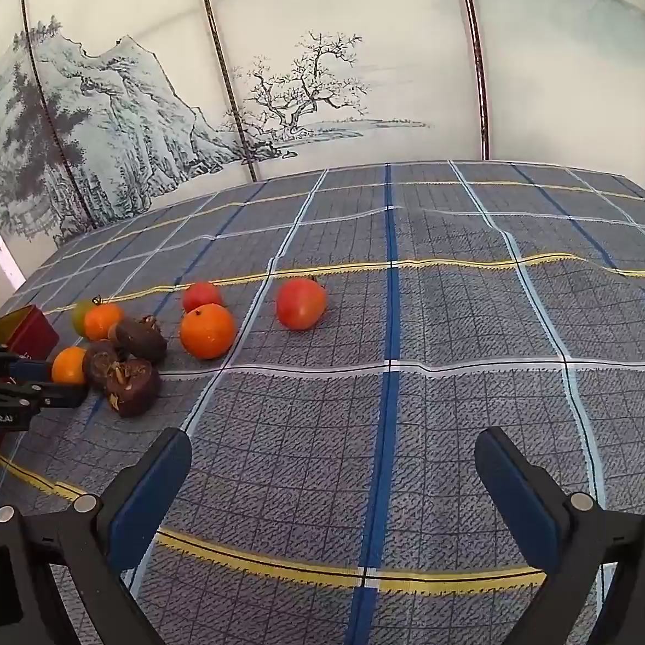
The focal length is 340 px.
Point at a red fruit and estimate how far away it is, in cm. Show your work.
Pixel: (299, 298)
Opposite edges: (301, 277), (301, 329)
Size in the image = 329 - 277 = 52 px
True size ≈ 3.4 cm
Distance = focal length · true size / size in the image = 340 · 3.4 / 52 = 22.2 cm
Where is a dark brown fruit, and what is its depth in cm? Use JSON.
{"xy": [132, 381], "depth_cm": 18.7}
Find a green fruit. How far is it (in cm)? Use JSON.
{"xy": [80, 310], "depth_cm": 26.4}
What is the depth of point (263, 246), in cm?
33.5
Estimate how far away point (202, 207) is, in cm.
51.0
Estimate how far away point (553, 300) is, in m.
0.202
